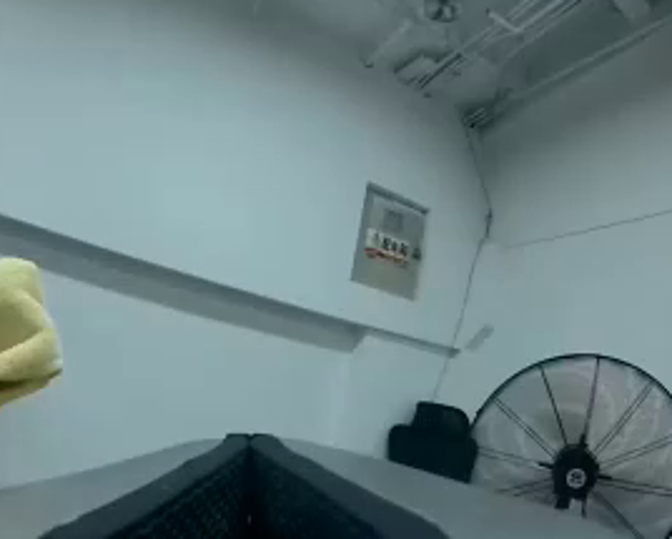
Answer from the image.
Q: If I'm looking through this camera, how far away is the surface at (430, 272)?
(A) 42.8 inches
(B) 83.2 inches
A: B
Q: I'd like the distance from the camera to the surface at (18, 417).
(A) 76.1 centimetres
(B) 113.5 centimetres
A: B
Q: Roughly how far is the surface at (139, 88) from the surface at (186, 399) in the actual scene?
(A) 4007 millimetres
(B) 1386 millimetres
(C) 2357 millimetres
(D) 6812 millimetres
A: B
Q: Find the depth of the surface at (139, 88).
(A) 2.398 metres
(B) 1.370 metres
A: B
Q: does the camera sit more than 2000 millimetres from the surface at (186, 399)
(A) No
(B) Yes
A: A
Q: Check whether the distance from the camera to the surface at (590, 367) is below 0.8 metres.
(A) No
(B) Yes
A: A
